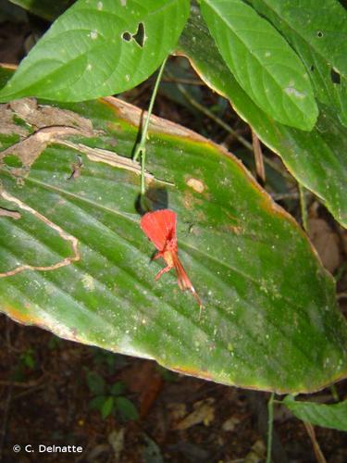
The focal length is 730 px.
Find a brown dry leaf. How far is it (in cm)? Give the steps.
Position in the image: (325, 243)
Opposite edges: (315, 218), (335, 269)
Span in the image = √((335 − 315)² + (269 − 218)²) = 55 px
Real span ≈ 4.1 cm
Distance = focal length × real span ÷ span in the image = 730 × 4.1 ÷ 55 = 54.4 cm
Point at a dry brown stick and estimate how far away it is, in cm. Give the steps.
Position in the image: (258, 157)
Opposite edges: (253, 131), (263, 182)
Span in the image = √((263 − 253)² + (182 − 131)²) = 52 px
Real span ≈ 2.9 cm
Distance = focal length × real span ÷ span in the image = 730 × 2.9 ÷ 52 = 40.7 cm
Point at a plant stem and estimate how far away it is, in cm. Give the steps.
Position in the image: (144, 131)
Opposite edges: (141, 193), (167, 56)
Span in the image = √((167 − 141)² + (193 − 56)²) = 139 px
Real span ≈ 5.7 cm
Distance = focal length × real span ÷ span in the image = 730 × 5.7 ÷ 139 = 29.9 cm
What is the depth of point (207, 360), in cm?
30.5
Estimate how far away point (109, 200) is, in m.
0.306
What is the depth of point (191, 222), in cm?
31.6
